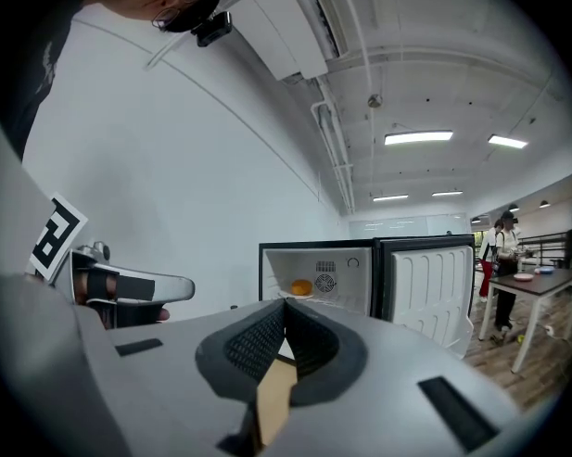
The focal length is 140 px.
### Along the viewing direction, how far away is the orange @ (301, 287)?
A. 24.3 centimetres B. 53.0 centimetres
B

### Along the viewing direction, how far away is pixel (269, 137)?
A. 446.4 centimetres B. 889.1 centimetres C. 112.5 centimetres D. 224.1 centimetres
C

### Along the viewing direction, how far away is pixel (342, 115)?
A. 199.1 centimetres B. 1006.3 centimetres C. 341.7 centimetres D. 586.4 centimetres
A

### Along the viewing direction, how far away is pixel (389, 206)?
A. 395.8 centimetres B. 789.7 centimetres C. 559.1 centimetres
A

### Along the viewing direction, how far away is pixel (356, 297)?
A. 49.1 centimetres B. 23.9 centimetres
A

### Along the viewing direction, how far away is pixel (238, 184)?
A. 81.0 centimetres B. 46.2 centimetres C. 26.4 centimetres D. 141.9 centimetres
A

